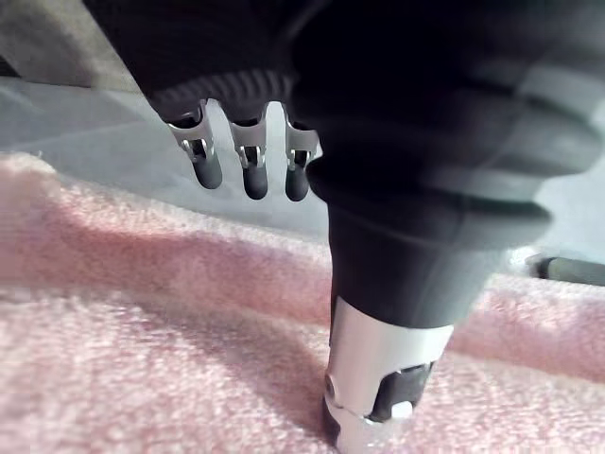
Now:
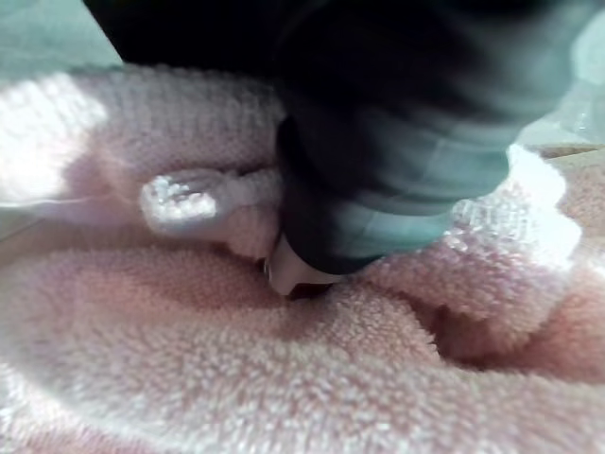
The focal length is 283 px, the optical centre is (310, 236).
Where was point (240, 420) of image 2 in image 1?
out of view
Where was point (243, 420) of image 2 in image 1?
out of view
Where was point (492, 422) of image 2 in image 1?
out of view
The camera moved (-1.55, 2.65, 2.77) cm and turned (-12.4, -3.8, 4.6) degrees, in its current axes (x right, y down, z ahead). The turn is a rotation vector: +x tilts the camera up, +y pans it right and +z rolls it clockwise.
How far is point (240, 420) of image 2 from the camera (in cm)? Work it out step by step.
Same point in image 1: out of view, so can't triangulate
Depth: about 5.6 cm
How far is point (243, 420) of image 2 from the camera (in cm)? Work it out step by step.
Same point in image 1: out of view, so can't triangulate
Depth: about 5.5 cm
